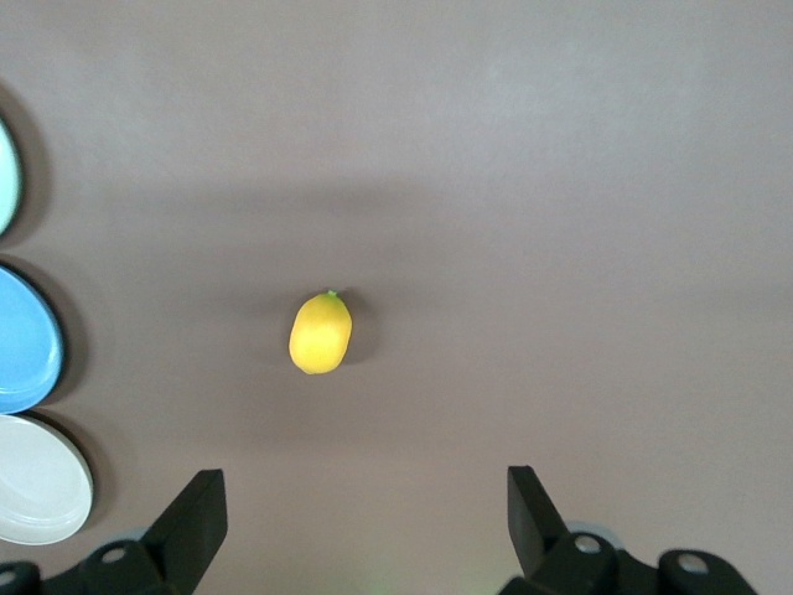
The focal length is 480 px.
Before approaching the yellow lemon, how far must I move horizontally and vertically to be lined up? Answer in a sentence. To center the yellow lemon on the tool axis, the gripper moves 6.2 centimeters left and 0.1 centimeters up.
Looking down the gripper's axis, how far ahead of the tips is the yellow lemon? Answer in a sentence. Only counting the approach direction, the yellow lemon is forward of the fingertip plane by 31.7 centimeters.
